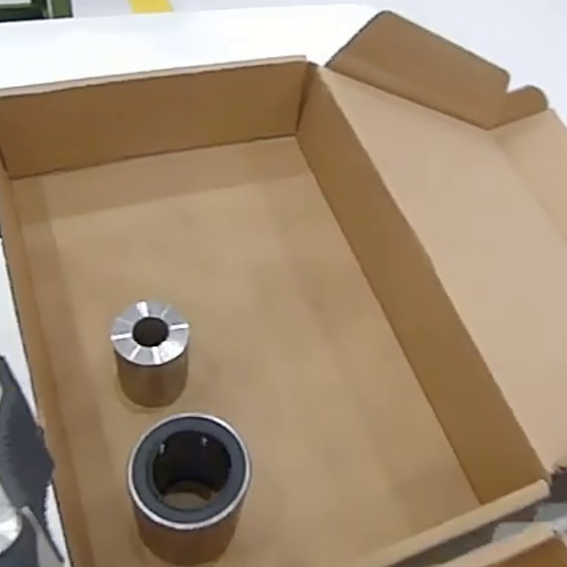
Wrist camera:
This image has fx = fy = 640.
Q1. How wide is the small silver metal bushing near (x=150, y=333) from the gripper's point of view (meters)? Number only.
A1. 0.035

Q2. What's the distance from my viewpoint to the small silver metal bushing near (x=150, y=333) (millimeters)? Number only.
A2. 330

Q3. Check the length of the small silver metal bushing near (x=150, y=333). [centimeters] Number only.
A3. 5.8

